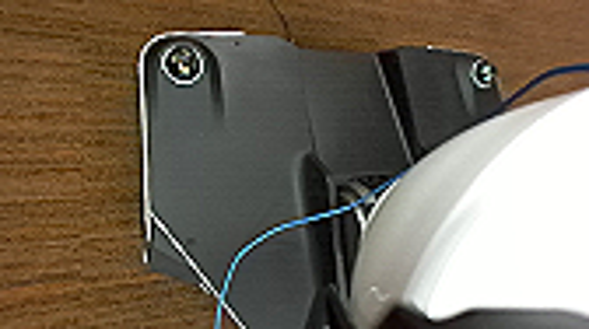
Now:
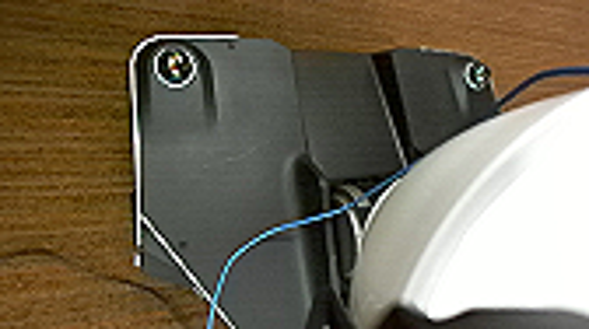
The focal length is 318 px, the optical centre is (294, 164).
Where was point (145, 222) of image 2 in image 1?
[153, 218]
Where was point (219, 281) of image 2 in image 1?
[226, 278]
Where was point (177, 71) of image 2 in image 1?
[184, 68]
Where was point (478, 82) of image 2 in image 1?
[485, 81]
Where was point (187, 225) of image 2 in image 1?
[195, 222]
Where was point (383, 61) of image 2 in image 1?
[390, 60]
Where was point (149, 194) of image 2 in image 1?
[157, 190]
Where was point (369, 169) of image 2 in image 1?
[376, 166]
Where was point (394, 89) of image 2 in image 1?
[400, 87]
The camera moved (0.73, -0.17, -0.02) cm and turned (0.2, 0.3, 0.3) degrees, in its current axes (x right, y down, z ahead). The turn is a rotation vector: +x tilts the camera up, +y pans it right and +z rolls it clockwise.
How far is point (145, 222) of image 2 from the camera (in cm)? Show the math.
In image 1: (153, 218)
Lens distortion: small
Corrected for the turn = (153, 218) rotated by (-0.2, -0.3, -0.3) degrees = (151, 220)
Disparity in x = 151 - 145 = 6 px, too small to triangulate
Estimated depth ≈ 37.8 cm
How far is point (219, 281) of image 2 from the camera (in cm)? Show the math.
In image 1: (226, 278)
Lens distortion: small
Corrected for the turn = (226, 278) rotated by (-0.2, -0.3, -0.3) degrees = (225, 280)
Disparity in x = 225 - 219 = 6 px, too small to triangulate
Estimated depth ≈ 38.2 cm
